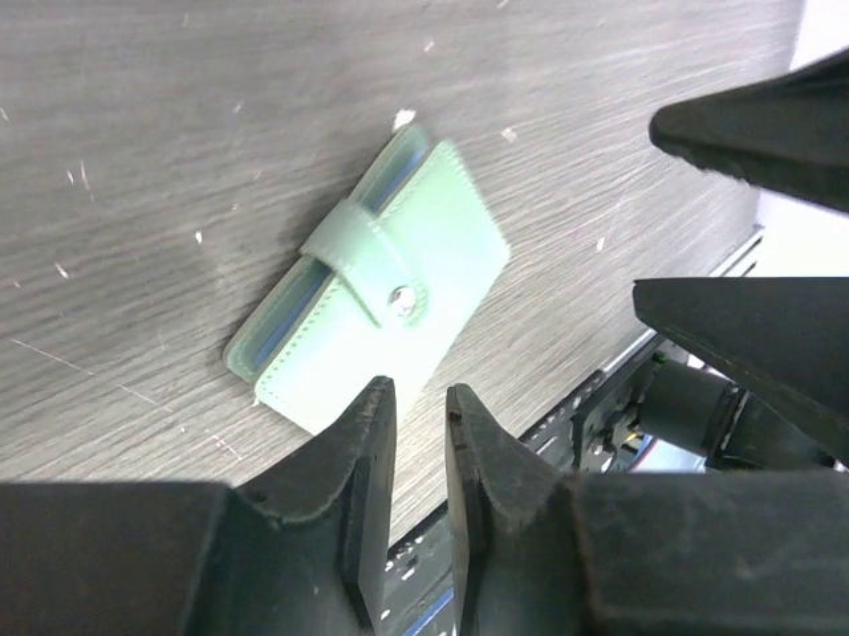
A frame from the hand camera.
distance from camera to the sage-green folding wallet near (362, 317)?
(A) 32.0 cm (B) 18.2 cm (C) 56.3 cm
B
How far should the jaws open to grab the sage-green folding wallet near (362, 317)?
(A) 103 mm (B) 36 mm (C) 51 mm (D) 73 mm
A
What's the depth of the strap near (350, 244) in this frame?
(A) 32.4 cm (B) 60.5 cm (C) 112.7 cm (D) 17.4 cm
D
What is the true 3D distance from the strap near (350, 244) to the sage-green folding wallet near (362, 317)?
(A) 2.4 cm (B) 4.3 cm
A
